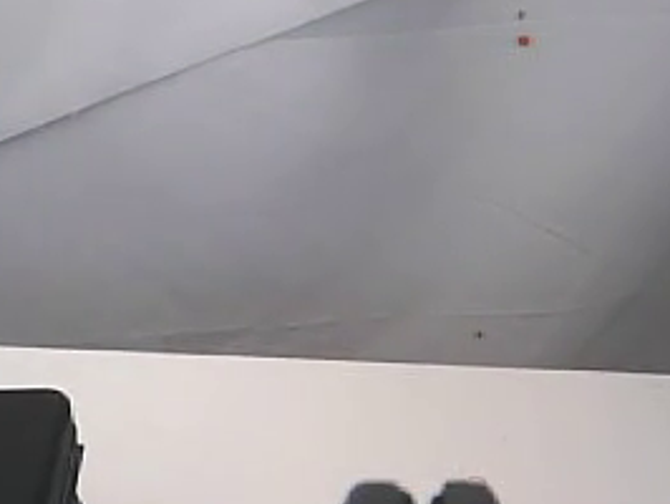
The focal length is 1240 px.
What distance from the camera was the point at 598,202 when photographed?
3.383 ft

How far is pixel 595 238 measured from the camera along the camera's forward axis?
3.418ft

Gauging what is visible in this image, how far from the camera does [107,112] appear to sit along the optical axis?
40.18 inches

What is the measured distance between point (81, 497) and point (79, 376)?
131 mm

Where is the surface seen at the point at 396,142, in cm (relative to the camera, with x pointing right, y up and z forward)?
(5.1, 9.0, 102.2)

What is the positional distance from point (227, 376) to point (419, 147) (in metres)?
0.353

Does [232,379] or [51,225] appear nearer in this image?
[232,379]

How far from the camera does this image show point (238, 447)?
665mm

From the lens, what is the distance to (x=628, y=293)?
1.059 metres

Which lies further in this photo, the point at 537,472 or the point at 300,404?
the point at 300,404

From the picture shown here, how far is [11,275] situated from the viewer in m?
1.077

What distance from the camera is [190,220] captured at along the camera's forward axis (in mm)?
1052

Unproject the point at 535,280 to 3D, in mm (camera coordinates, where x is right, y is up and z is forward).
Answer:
(172, -25, 1058)

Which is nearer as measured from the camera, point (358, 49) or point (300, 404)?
point (300, 404)

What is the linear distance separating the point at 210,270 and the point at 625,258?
35.5 cm

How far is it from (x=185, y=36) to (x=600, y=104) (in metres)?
0.338

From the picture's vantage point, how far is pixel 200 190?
1.041 m

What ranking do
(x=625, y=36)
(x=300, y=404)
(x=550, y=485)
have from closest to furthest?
1. (x=550, y=485)
2. (x=300, y=404)
3. (x=625, y=36)

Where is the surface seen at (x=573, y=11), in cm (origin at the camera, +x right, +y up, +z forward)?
(18.8, 19.0, 98.0)

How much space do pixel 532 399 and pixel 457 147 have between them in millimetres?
348

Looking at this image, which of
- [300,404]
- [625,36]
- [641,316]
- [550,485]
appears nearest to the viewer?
[550,485]

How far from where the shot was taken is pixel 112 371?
741mm

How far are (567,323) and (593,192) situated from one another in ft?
0.396
